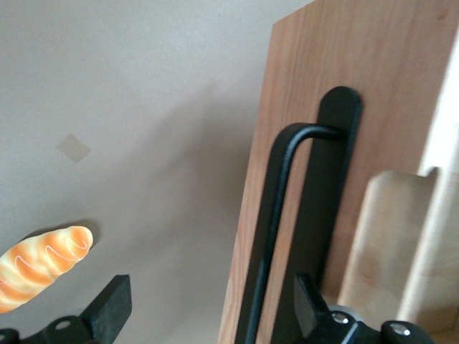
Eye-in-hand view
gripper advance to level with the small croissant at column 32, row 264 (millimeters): 149
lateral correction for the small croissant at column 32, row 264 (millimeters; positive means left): 219
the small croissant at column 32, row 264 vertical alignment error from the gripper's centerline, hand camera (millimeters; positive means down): 77
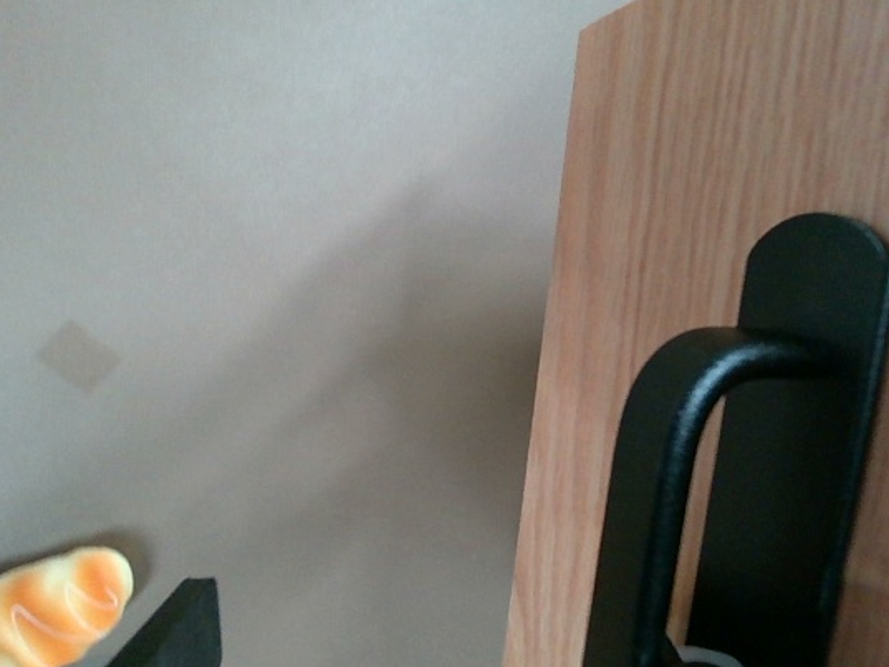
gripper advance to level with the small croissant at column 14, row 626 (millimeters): 122
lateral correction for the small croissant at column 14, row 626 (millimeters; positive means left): 192
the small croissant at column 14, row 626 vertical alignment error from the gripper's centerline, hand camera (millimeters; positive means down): 98
